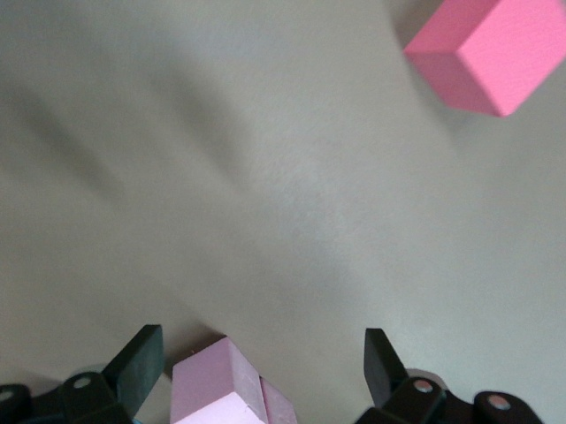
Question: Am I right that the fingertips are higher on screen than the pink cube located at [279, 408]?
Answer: Yes

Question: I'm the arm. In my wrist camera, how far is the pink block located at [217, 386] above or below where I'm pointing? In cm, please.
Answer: Down by 8.1cm

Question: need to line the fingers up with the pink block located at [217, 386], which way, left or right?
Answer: Left

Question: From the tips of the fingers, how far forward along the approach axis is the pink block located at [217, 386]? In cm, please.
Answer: About 9.7cm

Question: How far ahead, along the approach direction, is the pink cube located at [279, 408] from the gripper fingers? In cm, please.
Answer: About 16.1cm

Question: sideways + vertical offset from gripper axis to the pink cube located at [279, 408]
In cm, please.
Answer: Right by 0.4cm, down by 14.4cm

